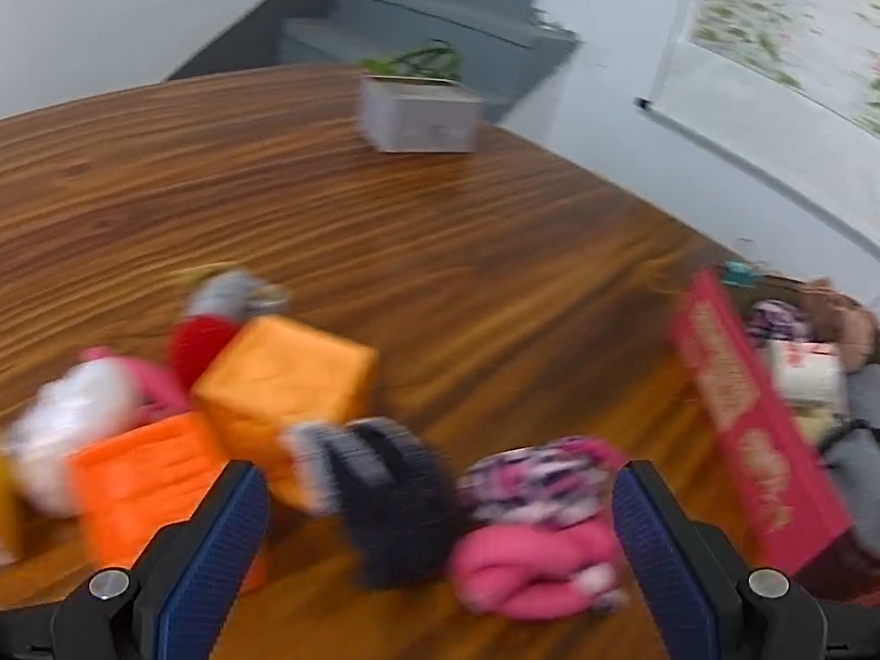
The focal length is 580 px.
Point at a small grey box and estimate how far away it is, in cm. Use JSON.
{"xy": [401, 113], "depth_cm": 53.6}
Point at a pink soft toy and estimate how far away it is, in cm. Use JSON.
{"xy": [515, 571], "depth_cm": 19.5}
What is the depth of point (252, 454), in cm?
22.0
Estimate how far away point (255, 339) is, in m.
0.236
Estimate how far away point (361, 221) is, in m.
0.437
